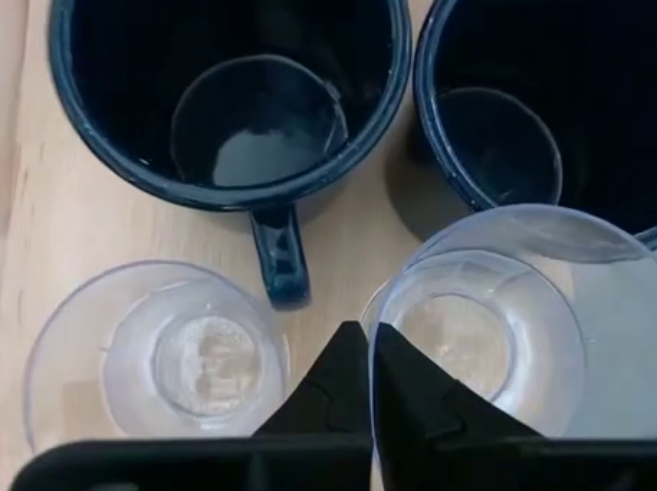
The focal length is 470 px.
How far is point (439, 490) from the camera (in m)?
0.061
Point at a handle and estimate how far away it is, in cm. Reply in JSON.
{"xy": [273, 223], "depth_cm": 14.7}
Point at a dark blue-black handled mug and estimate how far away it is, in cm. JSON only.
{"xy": [229, 95], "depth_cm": 21.9}
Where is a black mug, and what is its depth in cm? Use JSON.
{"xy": [626, 71], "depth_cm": 16.8}
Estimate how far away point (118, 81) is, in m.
0.159
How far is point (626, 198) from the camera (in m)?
0.167
